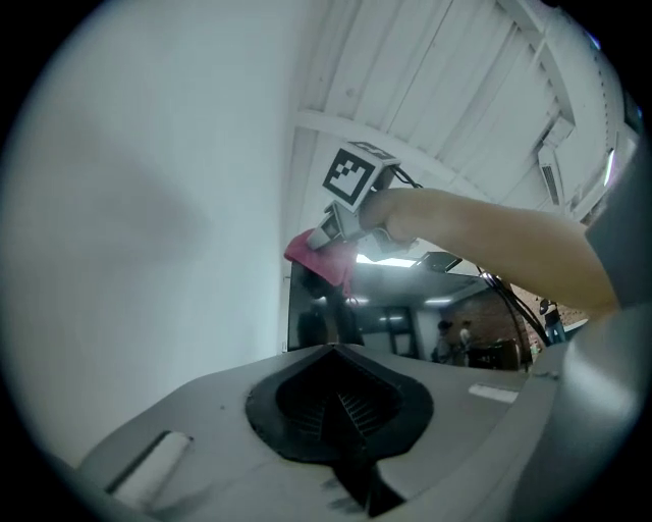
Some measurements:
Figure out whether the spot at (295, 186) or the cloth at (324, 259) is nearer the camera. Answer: the cloth at (324, 259)
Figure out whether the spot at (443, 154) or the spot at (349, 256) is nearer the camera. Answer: the spot at (349, 256)
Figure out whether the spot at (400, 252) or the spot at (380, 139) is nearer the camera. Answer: the spot at (400, 252)
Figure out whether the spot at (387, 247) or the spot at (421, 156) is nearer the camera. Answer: the spot at (387, 247)
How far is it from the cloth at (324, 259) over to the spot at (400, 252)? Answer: 14.1 cm
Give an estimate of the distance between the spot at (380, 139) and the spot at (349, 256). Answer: 118.0 cm
